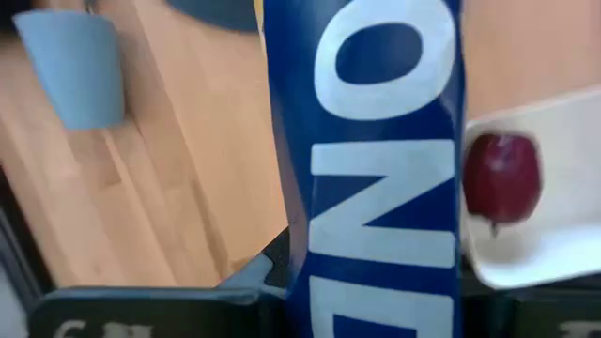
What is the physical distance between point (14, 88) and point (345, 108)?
463 millimetres

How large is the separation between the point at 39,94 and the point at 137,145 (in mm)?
130

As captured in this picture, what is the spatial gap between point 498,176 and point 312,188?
249mm

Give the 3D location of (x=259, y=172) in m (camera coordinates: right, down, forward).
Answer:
(-0.048, 0.000, 0.337)

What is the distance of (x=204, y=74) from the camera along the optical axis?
327mm

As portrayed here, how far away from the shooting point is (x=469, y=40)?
0.30 m

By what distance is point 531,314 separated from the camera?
35 millimetres

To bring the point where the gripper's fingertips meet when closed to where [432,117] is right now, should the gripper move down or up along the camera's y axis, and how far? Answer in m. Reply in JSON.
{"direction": "up", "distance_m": 0.028}

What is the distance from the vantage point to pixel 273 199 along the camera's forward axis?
340 millimetres

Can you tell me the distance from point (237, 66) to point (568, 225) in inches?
14.08

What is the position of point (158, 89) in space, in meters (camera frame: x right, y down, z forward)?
(-0.161, -0.091, 0.335)

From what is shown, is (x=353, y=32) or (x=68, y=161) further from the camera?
(x=68, y=161)

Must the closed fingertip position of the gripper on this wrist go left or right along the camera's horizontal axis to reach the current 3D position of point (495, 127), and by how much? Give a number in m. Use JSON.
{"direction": "right", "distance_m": 0.177}

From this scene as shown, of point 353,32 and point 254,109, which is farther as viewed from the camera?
point 254,109

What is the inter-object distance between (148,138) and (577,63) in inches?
17.65

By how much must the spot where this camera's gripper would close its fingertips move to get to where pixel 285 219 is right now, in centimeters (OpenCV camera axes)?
(-3.1, 3.4, 23.2)

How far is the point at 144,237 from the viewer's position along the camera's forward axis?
0.36 metres

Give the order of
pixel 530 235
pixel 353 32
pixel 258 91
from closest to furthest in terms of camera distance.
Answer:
pixel 353 32 < pixel 530 235 < pixel 258 91

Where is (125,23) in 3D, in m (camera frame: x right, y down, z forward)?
(-0.194, -0.163, 0.328)

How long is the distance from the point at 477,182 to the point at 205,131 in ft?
0.90

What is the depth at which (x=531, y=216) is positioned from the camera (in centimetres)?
27.9

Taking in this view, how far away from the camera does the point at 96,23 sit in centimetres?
28.2

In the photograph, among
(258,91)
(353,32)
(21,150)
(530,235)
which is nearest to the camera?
(353,32)

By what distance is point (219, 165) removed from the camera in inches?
13.42

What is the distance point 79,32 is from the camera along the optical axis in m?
0.27

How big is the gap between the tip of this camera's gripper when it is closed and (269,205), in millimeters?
237

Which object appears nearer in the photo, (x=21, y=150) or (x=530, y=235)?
(x=530, y=235)
